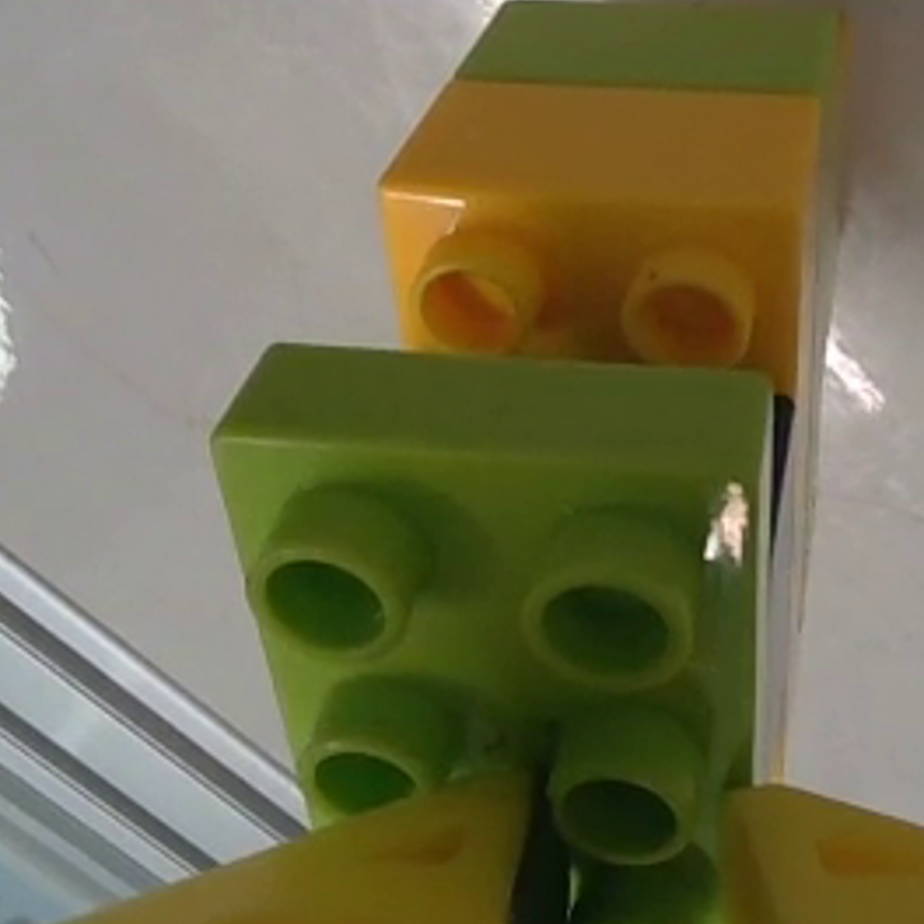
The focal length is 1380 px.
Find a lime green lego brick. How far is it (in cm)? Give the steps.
Pixel: (624, 43)
Opposite edges: (479, 35), (843, 56)
Apparent span = √((843 − 479)² + (56 − 35)²) = 365 px
Physical span ≈ 3.3 cm
Depth = focal length × physical span / apparent span = 1380 × 3.3 / 365 = 12.5 cm
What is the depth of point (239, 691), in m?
0.264
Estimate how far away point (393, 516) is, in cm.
8.5
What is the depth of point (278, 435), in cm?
8.4
